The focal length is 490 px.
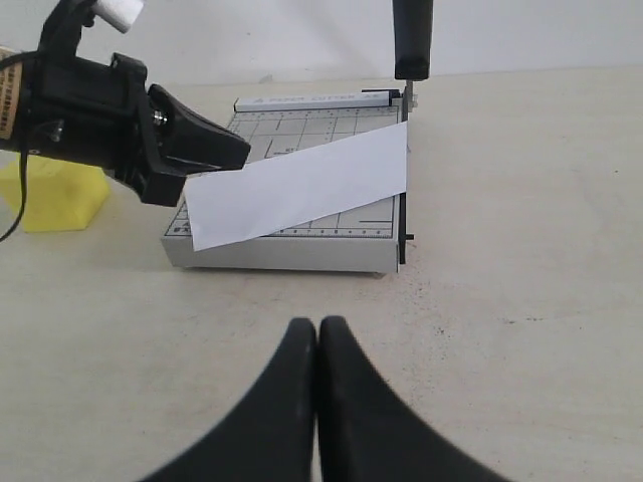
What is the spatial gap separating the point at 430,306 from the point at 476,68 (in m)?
0.389

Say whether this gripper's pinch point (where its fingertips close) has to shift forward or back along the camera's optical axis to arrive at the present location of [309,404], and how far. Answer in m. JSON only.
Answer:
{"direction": "back", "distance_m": 0.038}

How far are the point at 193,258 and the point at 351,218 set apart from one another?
4.93 inches

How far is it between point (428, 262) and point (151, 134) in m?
0.215

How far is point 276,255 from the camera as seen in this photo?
36.5cm

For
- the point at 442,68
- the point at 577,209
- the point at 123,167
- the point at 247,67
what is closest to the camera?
the point at 123,167

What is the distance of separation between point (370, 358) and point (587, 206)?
0.225 meters

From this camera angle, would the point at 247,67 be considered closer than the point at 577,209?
No

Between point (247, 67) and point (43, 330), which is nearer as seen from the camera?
point (43, 330)

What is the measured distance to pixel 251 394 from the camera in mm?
82

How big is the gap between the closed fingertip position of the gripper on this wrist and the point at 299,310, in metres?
0.232

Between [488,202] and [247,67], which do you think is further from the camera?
[247,67]

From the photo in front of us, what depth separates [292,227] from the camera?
0.362 metres

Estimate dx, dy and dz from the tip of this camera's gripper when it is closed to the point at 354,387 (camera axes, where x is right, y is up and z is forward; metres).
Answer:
(0.006, 0.003, -0.036)

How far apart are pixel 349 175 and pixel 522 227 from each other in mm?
142

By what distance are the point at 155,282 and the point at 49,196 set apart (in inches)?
5.25

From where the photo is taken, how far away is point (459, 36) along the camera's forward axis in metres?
0.593

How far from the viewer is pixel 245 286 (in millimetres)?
375

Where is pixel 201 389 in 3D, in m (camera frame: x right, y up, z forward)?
(-0.074, -0.105, 0.310)

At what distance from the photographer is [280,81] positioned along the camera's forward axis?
2.213 feet

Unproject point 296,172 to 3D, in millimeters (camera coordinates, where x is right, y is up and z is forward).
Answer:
(-19, 41, 420)

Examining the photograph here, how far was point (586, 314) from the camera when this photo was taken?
0.319 metres

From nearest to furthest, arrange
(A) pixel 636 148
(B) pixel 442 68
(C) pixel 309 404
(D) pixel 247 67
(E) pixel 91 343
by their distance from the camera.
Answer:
(C) pixel 309 404 → (E) pixel 91 343 → (A) pixel 636 148 → (B) pixel 442 68 → (D) pixel 247 67

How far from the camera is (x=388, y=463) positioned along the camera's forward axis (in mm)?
62

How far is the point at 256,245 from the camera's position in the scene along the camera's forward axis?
14.22 inches

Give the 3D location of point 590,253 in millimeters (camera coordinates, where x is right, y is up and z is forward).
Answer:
(195, -24, 359)

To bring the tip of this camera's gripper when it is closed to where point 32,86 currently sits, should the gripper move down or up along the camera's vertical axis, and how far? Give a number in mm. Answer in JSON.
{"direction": "up", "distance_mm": 101}
